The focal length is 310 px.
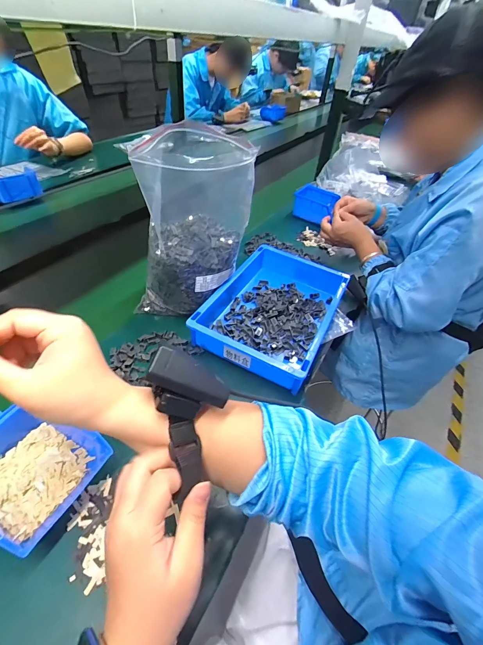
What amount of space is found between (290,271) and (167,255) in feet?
1.06

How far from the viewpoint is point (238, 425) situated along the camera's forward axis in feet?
0.89

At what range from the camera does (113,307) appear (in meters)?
0.62

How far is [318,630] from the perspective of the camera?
360 mm

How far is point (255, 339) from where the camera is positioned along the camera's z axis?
0.56 metres

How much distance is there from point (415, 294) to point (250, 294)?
321mm

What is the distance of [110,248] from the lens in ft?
3.02

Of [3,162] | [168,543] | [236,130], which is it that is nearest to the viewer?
[168,543]

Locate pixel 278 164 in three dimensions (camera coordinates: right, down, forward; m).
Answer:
(0.274, -1.163, 2.273)

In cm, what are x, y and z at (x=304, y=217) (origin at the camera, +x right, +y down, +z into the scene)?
(19.9, -33.5, 98.2)

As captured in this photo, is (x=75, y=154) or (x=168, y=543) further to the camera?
(x=75, y=154)

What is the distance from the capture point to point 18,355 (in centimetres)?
25.8

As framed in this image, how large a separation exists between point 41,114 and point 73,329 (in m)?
1.48

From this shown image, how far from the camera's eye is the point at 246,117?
214.4 cm

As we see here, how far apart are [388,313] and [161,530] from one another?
0.59 meters

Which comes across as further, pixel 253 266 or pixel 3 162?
pixel 3 162

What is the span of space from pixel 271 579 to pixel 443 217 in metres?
0.67

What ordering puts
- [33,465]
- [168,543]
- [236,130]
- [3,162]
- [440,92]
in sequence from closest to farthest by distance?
1. [168,543]
2. [33,465]
3. [440,92]
4. [3,162]
5. [236,130]

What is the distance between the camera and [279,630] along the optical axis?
40.4cm

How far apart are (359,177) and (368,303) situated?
596 millimetres

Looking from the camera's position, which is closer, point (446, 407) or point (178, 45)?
point (178, 45)

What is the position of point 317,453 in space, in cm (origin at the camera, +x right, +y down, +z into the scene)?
(6.1, 10.6, 25.0)

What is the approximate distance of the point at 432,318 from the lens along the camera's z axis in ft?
1.88
